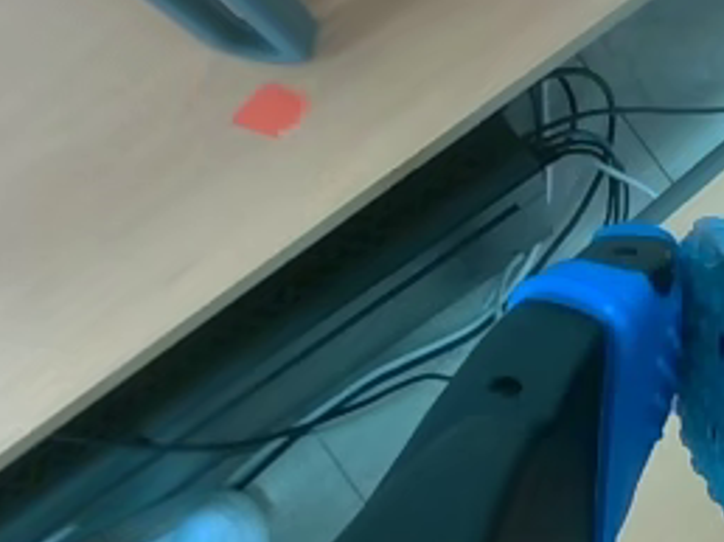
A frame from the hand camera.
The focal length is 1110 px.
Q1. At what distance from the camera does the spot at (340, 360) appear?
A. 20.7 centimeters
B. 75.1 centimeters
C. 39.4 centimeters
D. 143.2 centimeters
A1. B

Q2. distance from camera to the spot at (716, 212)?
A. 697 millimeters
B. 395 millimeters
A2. B

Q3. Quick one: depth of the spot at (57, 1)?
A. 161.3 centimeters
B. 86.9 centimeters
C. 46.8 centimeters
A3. C

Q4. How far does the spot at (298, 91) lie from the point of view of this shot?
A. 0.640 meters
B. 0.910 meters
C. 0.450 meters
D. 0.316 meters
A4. C

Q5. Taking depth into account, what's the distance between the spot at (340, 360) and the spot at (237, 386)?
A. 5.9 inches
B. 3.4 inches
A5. A

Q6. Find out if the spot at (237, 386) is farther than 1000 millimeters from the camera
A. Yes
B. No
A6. B

